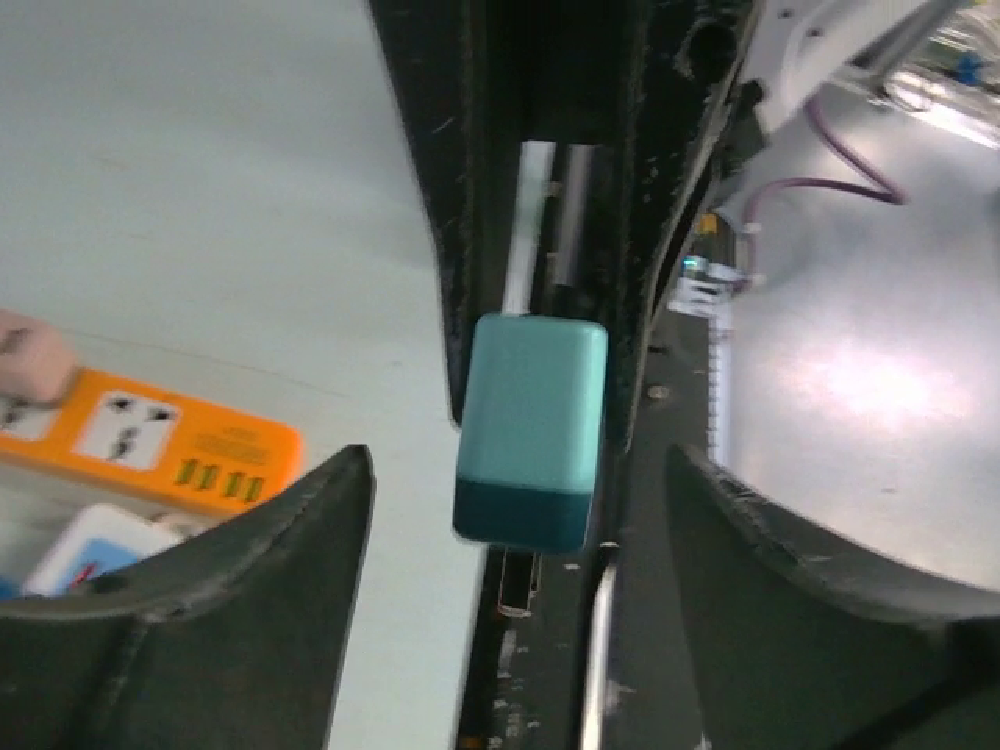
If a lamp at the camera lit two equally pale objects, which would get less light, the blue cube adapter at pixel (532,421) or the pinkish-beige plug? The pinkish-beige plug
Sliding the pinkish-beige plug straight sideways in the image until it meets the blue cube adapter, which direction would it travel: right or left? Right
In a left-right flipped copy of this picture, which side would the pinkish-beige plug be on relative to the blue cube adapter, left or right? Right
